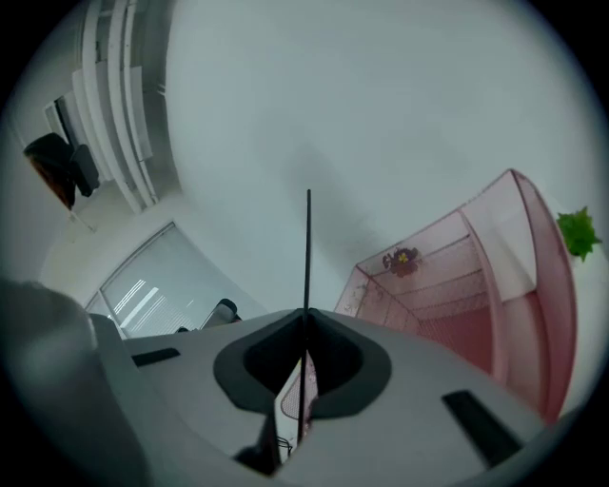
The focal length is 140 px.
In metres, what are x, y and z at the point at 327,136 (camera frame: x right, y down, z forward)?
(0.064, -0.289, 0.346)

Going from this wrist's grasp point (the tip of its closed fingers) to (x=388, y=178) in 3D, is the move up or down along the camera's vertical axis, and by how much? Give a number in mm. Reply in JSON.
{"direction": "up", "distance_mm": 219}

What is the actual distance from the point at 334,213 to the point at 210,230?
1.177m

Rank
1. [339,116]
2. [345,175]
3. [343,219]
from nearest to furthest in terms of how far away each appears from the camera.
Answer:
[339,116] < [345,175] < [343,219]

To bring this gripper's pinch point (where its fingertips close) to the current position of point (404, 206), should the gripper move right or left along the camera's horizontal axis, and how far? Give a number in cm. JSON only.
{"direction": "right", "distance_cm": 28.7}

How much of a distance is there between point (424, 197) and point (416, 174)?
0.216 feet

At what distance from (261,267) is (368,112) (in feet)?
3.254

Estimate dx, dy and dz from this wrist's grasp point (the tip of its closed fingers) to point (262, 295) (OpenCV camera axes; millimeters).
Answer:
(-379, 445, 1124)

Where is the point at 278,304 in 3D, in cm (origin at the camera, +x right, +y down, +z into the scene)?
(-23.6, 57.8, 121.7)

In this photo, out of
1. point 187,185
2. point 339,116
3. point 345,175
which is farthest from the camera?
point 187,185

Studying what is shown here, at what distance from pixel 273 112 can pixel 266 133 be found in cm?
7.5

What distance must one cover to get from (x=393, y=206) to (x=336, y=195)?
0.178 meters

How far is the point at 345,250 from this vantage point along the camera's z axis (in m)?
0.552

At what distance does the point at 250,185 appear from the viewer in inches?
24.26

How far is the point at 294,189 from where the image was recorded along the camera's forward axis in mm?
513

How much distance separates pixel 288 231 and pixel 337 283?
347mm

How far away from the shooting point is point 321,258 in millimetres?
643

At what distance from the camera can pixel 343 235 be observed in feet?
1.713

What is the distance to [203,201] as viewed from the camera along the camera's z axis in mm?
981

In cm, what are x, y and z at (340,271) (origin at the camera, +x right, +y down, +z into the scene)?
(16.0, 14.0, 63.2)

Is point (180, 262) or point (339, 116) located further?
point (180, 262)

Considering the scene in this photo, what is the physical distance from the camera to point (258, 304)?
1193 mm

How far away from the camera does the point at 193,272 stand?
1050 millimetres

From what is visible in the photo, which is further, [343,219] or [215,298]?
[215,298]

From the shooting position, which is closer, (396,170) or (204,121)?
(396,170)

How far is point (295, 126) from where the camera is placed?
1.197 ft

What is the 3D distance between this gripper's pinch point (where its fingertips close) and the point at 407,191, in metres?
0.402
